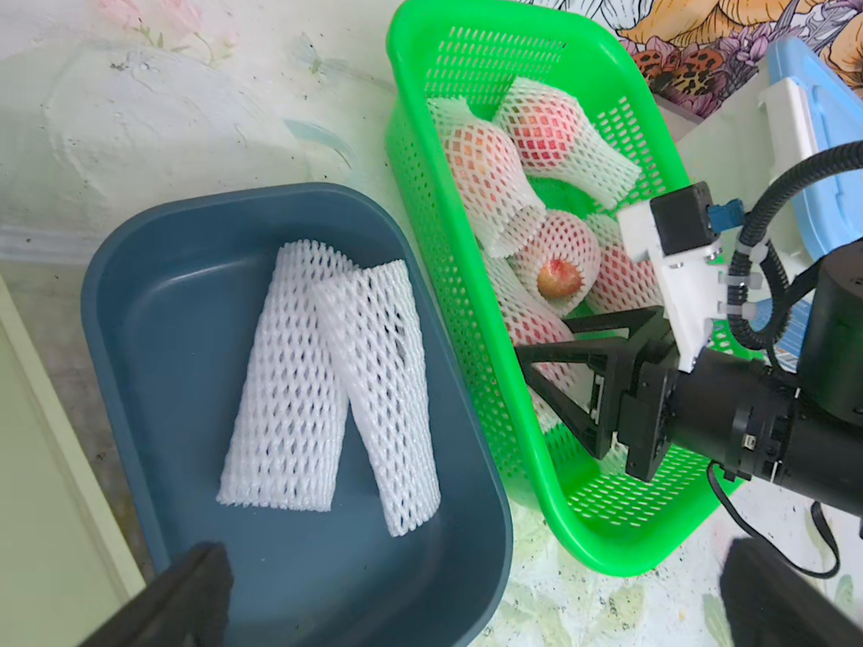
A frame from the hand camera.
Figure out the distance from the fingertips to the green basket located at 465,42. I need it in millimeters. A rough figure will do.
371 mm
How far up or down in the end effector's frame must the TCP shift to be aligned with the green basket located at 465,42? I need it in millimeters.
up 65 mm
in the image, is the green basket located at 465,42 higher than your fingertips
yes
